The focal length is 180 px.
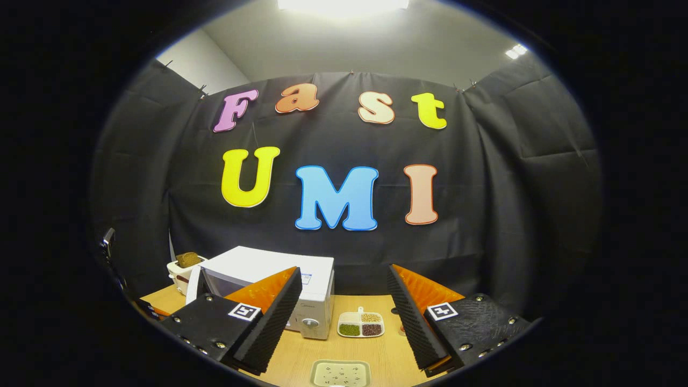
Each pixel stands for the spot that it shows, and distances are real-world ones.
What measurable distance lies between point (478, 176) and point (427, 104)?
492 mm

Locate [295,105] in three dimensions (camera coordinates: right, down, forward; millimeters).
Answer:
(-237, -505, 697)

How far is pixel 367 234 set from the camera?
677 millimetres

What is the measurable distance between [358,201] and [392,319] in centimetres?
55.0

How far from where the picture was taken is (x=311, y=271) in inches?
18.29

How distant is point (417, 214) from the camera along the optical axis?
2.209 feet

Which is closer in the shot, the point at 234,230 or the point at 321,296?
the point at 321,296

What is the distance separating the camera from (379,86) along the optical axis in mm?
708

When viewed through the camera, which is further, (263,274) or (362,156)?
(362,156)

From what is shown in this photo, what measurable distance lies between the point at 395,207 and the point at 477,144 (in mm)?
597

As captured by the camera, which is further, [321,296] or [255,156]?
[255,156]

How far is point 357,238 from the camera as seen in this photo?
677mm

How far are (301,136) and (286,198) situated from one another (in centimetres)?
31.4

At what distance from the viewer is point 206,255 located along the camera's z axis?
0.64 meters

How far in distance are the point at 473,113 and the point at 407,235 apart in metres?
0.86

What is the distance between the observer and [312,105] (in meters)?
0.70

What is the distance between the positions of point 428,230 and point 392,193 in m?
0.25

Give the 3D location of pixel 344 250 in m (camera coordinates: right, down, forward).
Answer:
(-0.002, 0.248, 0.676)

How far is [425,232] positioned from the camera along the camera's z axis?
671 mm

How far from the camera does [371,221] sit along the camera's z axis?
67.8cm

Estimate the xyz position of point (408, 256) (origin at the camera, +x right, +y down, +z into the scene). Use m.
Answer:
(0.276, 0.292, 0.666)
